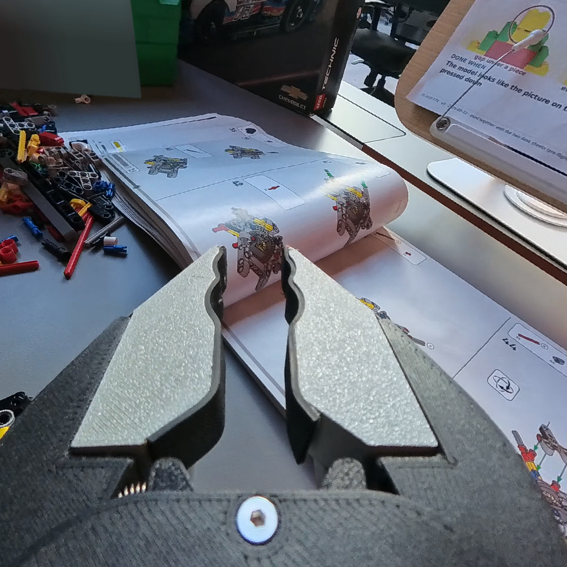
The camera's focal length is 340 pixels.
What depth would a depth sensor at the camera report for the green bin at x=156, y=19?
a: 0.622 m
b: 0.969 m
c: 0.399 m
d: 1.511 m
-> c
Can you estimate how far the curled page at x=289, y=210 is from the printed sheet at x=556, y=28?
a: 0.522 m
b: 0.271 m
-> b
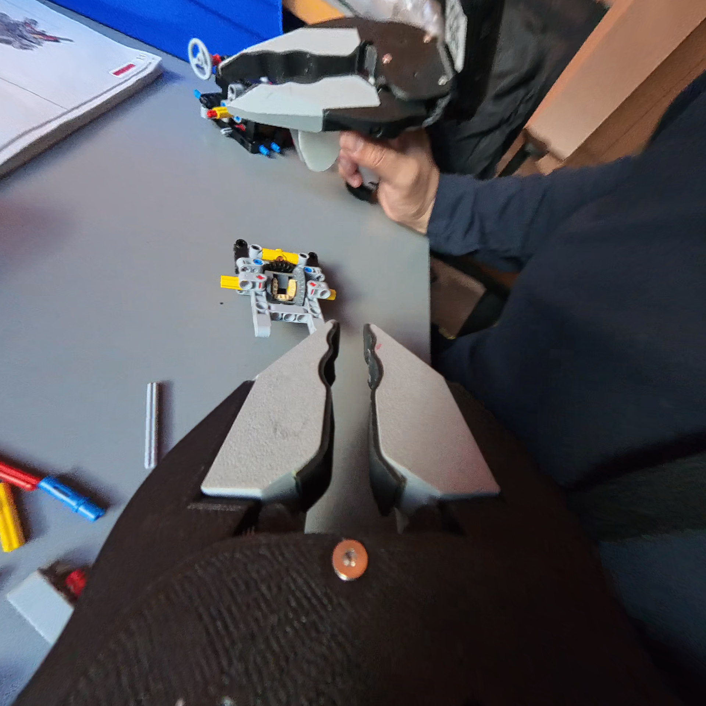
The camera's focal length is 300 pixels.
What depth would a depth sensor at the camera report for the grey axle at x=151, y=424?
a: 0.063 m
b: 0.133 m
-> b
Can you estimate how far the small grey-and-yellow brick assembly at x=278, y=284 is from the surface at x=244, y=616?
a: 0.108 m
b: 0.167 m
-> b
